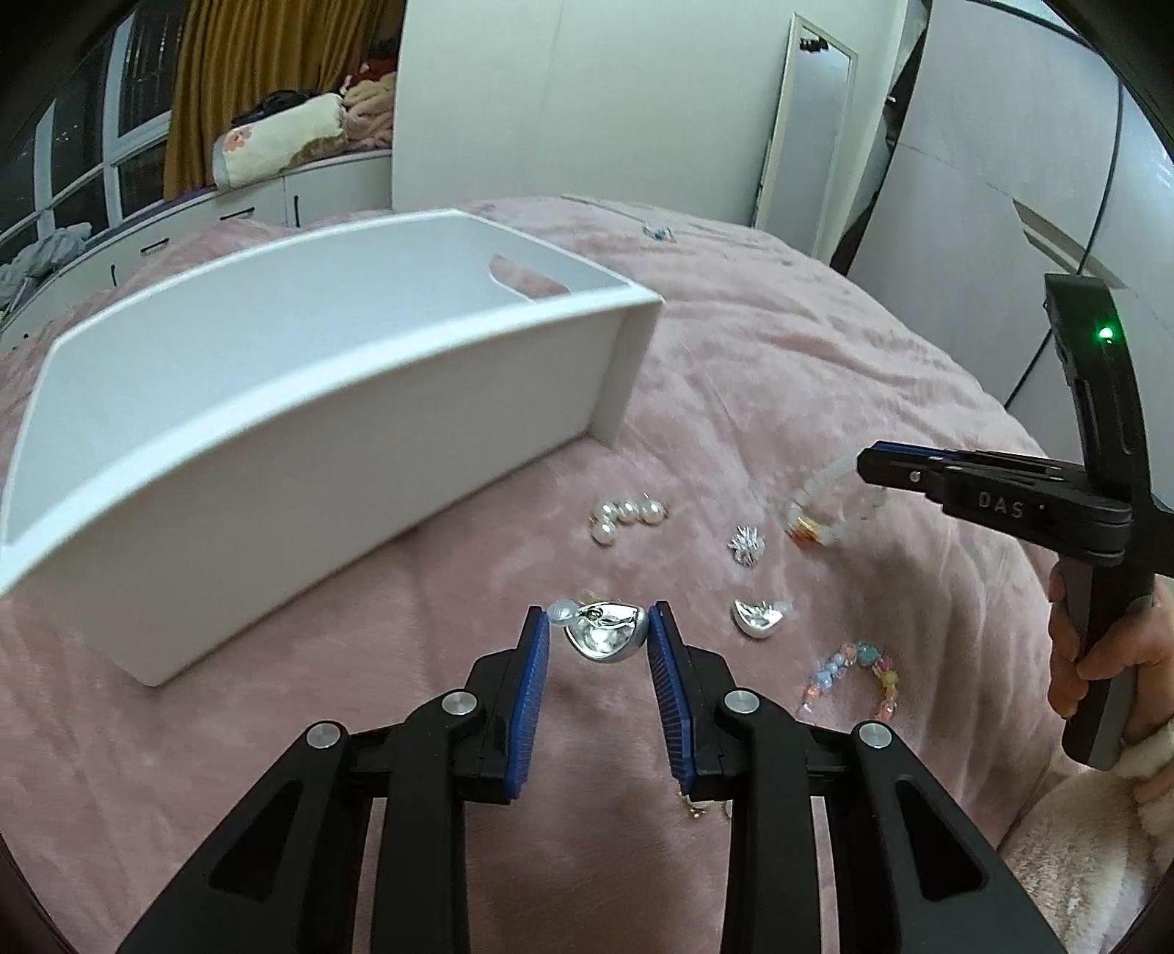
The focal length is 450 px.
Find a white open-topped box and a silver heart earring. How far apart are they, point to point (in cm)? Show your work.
White open-topped box: at (309, 412), depth: about 10.7 cm
Silver heart earring: at (606, 635), depth: about 12.2 cm
Offset across the image: about 10.4 cm
Depth offset = 12.2 - 10.7 = 1.5 cm
Total distance = sqrt(offset across the image^2 + depth offset^2) = sqrt(10.4^2 + 1.5^2) = 10.5 cm
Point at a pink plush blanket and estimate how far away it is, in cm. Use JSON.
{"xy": [771, 382], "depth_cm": 34.0}
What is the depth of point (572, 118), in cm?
88.2
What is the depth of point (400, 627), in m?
0.167
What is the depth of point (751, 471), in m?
0.273
